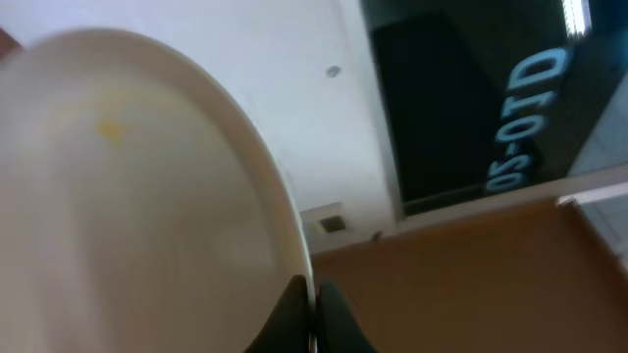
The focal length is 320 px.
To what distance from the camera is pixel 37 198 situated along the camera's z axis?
0.510ft

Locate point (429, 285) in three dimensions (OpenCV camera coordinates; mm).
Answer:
(291, 273, 781)

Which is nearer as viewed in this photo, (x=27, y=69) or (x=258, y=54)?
(x=27, y=69)

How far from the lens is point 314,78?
18.11 inches

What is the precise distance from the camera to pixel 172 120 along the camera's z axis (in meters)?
0.131

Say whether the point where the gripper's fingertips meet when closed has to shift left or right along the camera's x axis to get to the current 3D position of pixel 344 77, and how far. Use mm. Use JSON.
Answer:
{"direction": "right", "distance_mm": 50}

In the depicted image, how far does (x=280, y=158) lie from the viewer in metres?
0.587

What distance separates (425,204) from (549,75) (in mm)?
368

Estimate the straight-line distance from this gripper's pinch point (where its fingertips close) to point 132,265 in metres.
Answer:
0.101

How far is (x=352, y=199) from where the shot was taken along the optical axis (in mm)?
720

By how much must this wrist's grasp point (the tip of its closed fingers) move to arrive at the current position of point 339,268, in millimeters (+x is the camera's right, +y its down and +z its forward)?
(77, 220, 778)

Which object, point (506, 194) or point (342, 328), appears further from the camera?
point (506, 194)

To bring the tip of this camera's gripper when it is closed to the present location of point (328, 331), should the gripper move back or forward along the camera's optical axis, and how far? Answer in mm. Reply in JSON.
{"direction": "back", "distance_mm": 33}

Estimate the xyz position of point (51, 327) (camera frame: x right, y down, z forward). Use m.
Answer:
(-0.130, 0.076, 0.158)

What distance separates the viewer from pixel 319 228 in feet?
2.652

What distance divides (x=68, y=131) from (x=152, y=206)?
54 mm

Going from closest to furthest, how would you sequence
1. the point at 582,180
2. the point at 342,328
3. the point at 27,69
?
the point at 342,328 < the point at 27,69 < the point at 582,180

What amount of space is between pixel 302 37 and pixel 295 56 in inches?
1.10

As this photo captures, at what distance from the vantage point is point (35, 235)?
158 millimetres

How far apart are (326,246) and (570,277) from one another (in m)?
0.568

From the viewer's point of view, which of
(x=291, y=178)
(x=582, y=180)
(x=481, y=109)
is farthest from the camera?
(x=582, y=180)

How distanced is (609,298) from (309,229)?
2.158ft

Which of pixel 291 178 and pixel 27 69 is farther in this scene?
pixel 291 178

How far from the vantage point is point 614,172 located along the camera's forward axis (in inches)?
29.19

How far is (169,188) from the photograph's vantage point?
14.0cm

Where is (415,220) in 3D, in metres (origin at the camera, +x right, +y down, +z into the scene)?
(0.272, 0.117, 0.829)

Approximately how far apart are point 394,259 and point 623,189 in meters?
0.566
